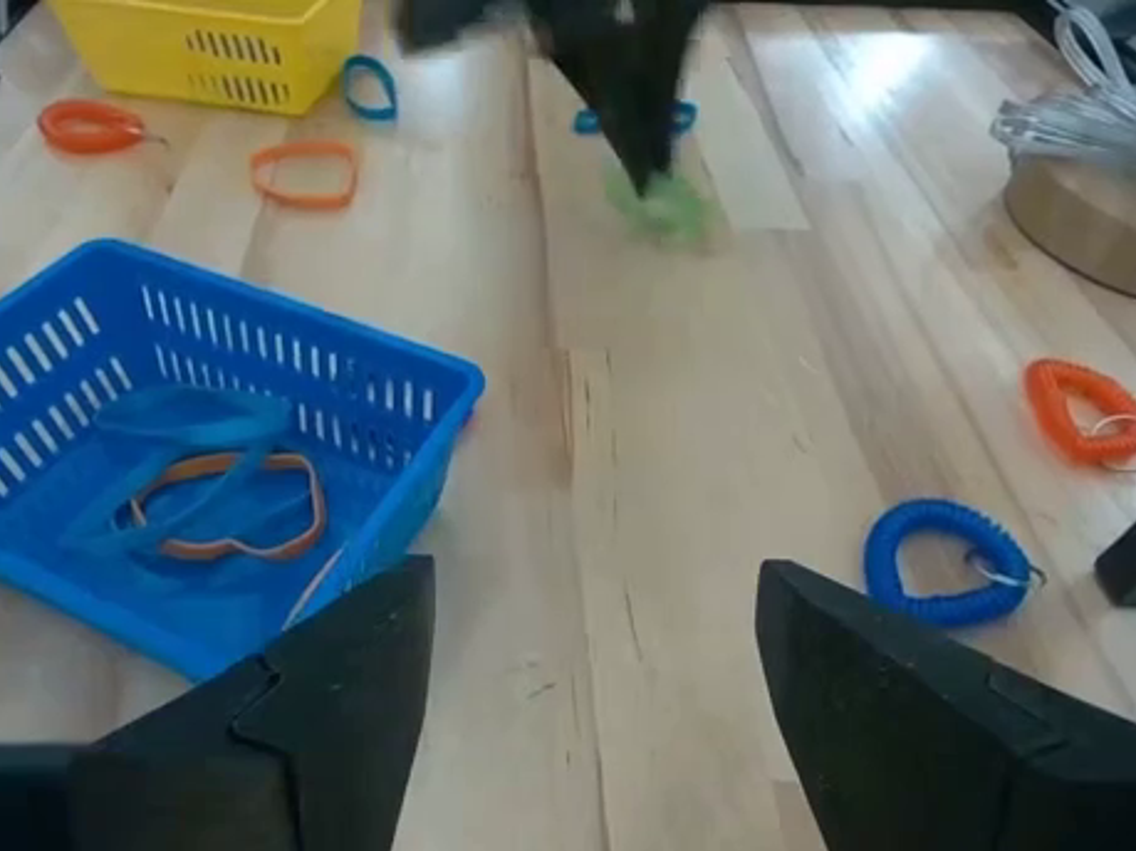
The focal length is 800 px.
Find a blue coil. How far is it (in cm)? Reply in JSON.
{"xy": [929, 515], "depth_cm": 27.3}
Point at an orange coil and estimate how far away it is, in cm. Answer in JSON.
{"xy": [1055, 379], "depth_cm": 32.3}
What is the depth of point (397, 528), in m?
0.22
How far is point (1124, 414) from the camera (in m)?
0.31
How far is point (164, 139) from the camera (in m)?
0.43
